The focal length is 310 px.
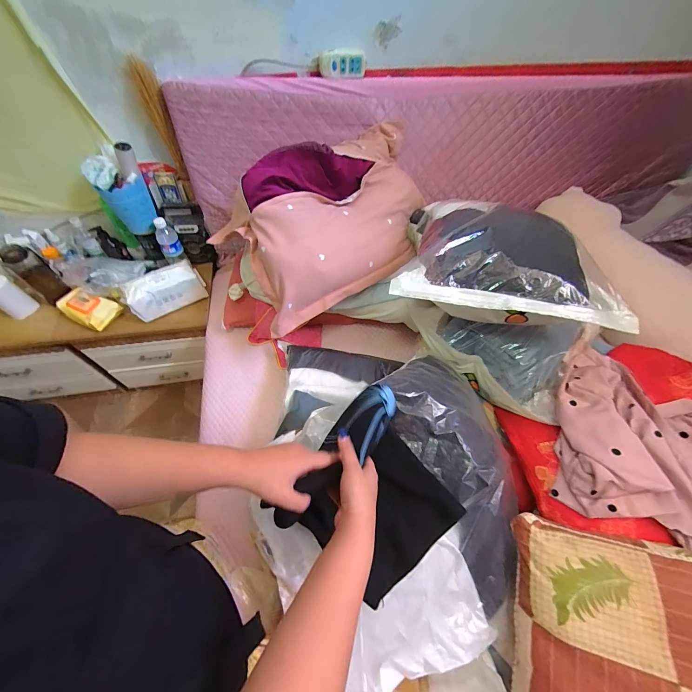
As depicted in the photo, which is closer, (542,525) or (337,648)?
(337,648)

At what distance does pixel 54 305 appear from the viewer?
100.0 cm

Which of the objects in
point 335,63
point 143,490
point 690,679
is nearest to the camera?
point 143,490

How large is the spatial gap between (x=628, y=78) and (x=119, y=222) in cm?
162.4

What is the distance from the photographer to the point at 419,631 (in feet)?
1.64

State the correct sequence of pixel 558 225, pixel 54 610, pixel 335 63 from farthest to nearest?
pixel 335 63, pixel 558 225, pixel 54 610

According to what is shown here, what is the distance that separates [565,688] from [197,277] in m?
1.23

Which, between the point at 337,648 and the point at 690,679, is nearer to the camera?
the point at 337,648

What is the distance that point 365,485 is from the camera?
39.0 cm

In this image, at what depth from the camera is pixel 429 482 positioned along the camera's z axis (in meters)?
0.53

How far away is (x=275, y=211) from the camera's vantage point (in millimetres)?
729

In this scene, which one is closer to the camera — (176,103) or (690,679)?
(690,679)

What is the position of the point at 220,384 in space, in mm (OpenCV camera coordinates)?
(-371, 113, 899)

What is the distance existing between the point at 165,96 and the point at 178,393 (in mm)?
1062

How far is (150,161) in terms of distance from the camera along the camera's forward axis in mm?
960

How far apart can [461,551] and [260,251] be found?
2.442 feet

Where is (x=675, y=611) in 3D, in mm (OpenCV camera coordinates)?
(459, 370, 426)

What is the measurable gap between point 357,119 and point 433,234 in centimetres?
43.8

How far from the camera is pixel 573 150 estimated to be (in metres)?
0.99

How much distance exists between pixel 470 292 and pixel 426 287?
0.291 feet

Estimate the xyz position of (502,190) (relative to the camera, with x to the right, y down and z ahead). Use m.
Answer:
(0.548, -0.543, 1.064)

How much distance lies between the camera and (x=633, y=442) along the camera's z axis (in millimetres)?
556

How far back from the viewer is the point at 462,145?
0.93m
